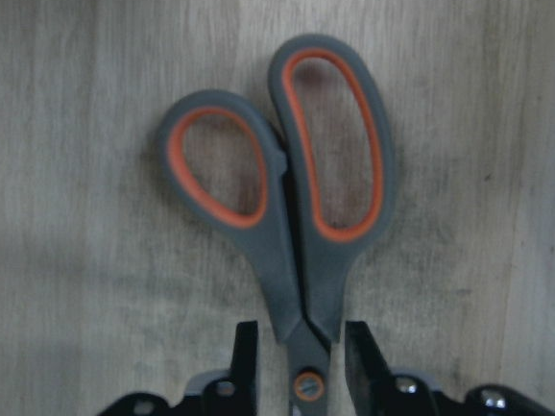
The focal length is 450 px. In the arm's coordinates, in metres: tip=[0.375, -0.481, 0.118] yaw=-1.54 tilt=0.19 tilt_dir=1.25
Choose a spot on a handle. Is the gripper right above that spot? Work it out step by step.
Handle: at (330, 248)
Where the gripper would land: (301, 347)
Offset right in the image: about 0.011 m
Offset up in the image: about 0.037 m
Image right, in the arm's axes = (cos(yaw), sin(yaw)) = (cos(-1.54), sin(-1.54)) = (0.031, -1.000)
Image up, in the arm's axes = (-sin(yaw), cos(yaw)) = (1.000, 0.031)
Move = offset right * image right + offset up * image up = 0.011 * (0.031, -1.000) + 0.037 * (1.000, 0.031) = (0.037, -0.010) m
New position = tip + move = (0.375, -0.481) + (0.037, -0.010) = (0.412, -0.491) m
Length of the move = sqrt(0.037^2 + (-0.010)^2) = 0.038 m
Lined up (within 0.02 m)? 0.038 >= 0.02, so no
